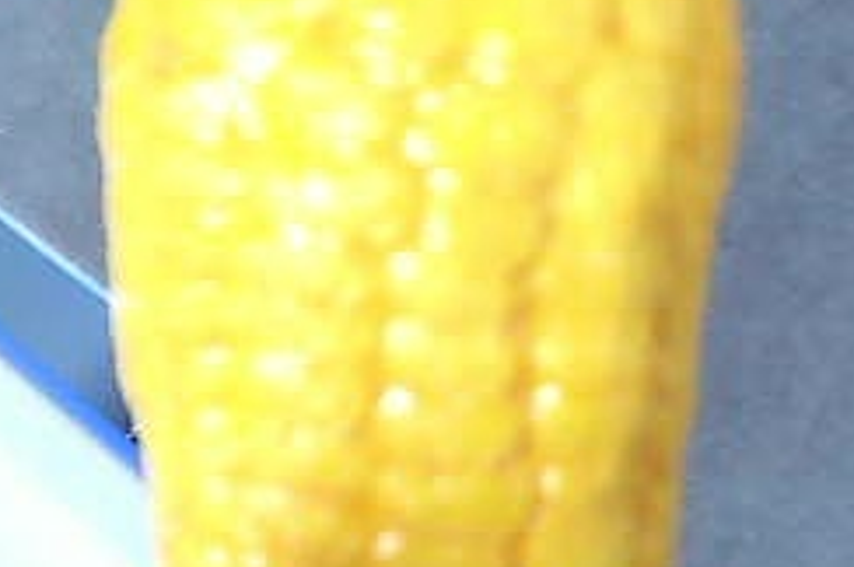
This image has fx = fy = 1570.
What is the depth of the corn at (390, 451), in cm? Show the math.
Physical size ~ 3.4 cm
Opposite edges: (145, 451), (684, 451)
Apparent size = 684 - 145 = 539 px
Distance from the camera = focal length * physical size / apparent size = 1570 * 3.4 / 539 = 9.9 cm
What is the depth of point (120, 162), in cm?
9.4
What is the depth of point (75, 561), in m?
0.344
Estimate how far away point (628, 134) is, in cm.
9.1
